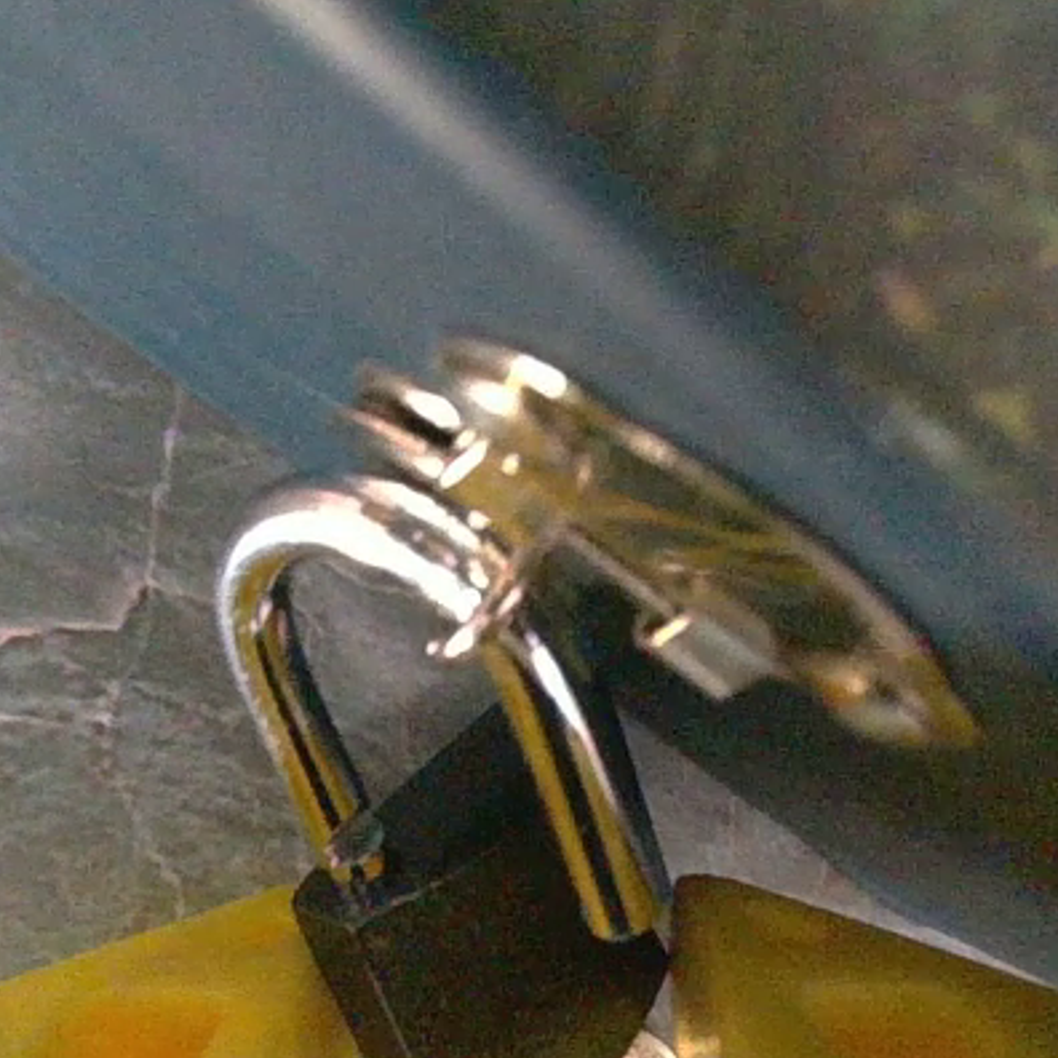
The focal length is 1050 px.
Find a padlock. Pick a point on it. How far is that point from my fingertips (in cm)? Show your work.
Where the fingertips would meet: at (517, 926), depth ~ 9.3 cm
Padlock: at (476, 915), depth ~ 7.6 cm
Forward = object depth - fingertip depth = 7.6 - 9.3 = -1.7 cm
Right of the fingertips ~ -0.3 cm
Down from the fingertips ~ -0.8 cm
Straight-line distance = sqrt(forward**2 + right**2 + down**2) = sqrt((-1.7)**2 + (-0.3)**2 + (-0.8)**2) = 1.9 cm
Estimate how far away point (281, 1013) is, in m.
0.068
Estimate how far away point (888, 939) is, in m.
0.077
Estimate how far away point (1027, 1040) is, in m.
0.064
